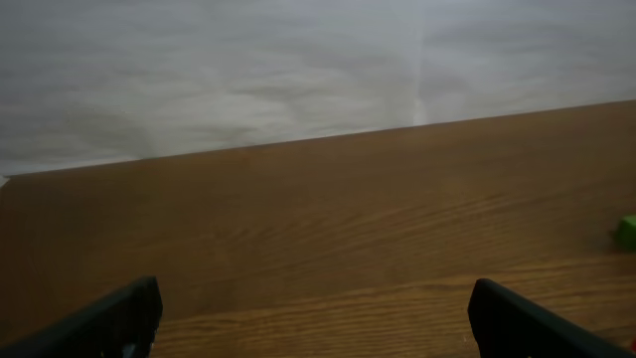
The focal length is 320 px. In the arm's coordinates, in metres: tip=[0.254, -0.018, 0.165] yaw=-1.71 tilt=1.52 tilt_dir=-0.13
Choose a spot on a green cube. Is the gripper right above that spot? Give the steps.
Green cube: pixel (626, 232)
Going straight down, the gripper lands: below the image
Error right in the image ≈ 0.308 m
Error up in the image ≈ 0.205 m
Image right, in the arm's axes = (cos(yaw), sin(yaw)) = (cos(-1.71), sin(-1.71)) = (-0.139, -0.990)
Image up, in the arm's axes = (-sin(yaw), cos(yaw)) = (0.990, -0.139)
Move = error right × image right + error up × image up = 0.308 × (-0.139, -0.990) + 0.205 × (0.990, -0.139) = (0.160, -0.333) m
Goal = tip + move = (0.254, -0.018) + (0.160, -0.333) = (0.414, -0.351) m
Length of the move = √(0.160² + (-0.333)²) = 0.369 m
Lined up (within 0.02 m)? 0.369 ≥ 0.02, so no
